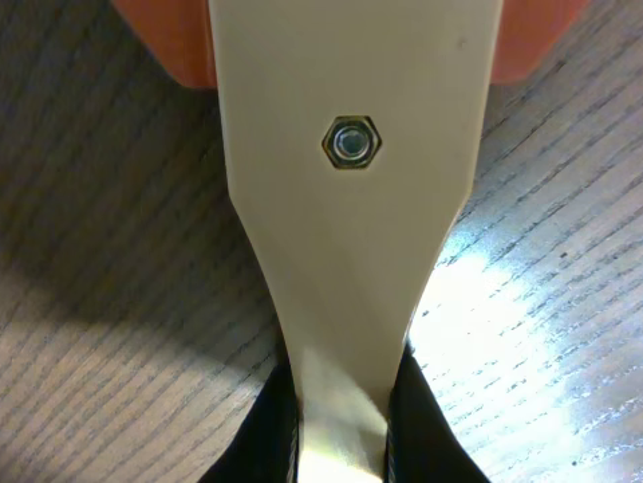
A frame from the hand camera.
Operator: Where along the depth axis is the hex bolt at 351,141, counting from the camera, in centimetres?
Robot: 6.4 centimeters
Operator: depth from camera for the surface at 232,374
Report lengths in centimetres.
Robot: 9.7 centimeters
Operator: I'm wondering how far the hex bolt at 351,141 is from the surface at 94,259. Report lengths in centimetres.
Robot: 5.6 centimeters
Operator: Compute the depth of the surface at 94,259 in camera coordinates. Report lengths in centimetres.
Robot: 8.3 centimeters
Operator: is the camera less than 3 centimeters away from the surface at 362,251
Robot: Nope
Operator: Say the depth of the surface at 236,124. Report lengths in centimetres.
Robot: 6.3 centimeters
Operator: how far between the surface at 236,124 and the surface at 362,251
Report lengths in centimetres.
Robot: 2.8 centimeters
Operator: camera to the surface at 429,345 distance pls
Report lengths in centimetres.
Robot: 9.4 centimeters
